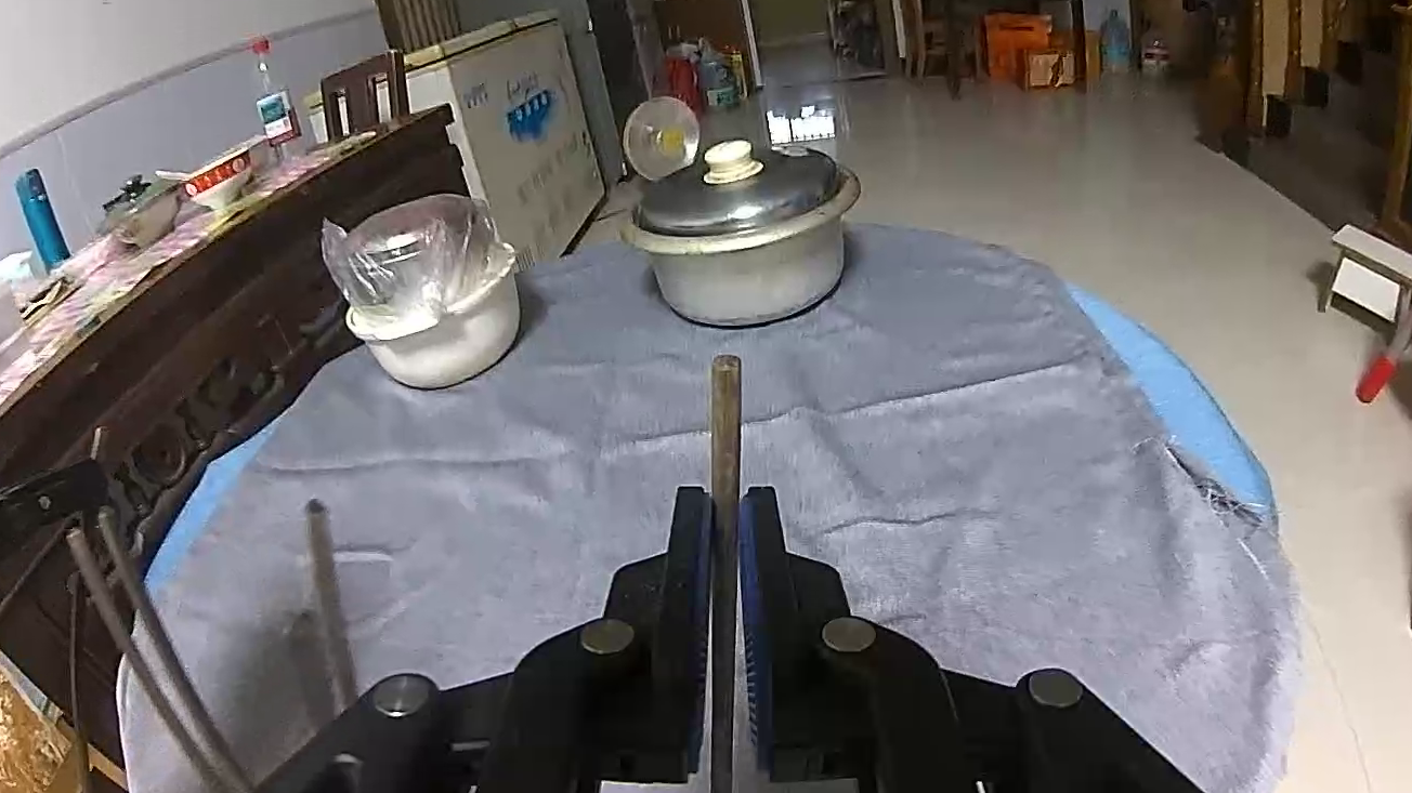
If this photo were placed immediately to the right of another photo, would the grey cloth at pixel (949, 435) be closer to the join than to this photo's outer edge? no
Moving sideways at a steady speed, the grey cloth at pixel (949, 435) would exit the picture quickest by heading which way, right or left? right
